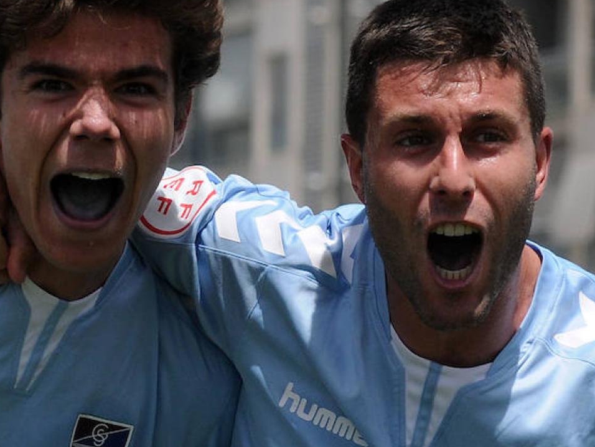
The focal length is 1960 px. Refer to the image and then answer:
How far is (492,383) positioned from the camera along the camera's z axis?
439cm

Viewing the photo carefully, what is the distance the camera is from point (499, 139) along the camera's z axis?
4318 mm

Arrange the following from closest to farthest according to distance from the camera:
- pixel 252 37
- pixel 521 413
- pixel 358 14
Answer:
pixel 521 413 < pixel 358 14 < pixel 252 37

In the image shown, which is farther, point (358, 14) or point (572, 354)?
point (358, 14)

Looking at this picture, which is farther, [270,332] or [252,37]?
[252,37]

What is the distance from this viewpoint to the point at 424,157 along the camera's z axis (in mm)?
4322

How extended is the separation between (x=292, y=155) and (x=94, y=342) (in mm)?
15492

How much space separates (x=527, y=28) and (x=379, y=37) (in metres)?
0.34

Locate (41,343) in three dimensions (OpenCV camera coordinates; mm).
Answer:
(-594, 277, 4532)

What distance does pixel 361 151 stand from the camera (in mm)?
4536

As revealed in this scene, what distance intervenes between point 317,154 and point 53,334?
574 inches

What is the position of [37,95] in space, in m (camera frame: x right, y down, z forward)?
(-0.58, -0.29, 4.36)

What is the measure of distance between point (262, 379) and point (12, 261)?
0.67 m

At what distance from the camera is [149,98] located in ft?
14.5

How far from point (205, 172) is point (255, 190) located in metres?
0.15

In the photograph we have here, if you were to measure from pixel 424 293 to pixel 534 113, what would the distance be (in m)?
0.47

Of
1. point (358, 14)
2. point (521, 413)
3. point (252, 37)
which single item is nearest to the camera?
point (521, 413)

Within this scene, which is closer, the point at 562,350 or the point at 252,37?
the point at 562,350

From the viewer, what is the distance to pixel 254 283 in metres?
4.70

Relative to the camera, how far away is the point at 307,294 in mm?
4654

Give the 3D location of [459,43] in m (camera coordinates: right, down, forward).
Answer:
(0.35, -0.39, 4.34)

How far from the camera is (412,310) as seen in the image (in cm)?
449

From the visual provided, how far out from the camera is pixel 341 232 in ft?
15.6
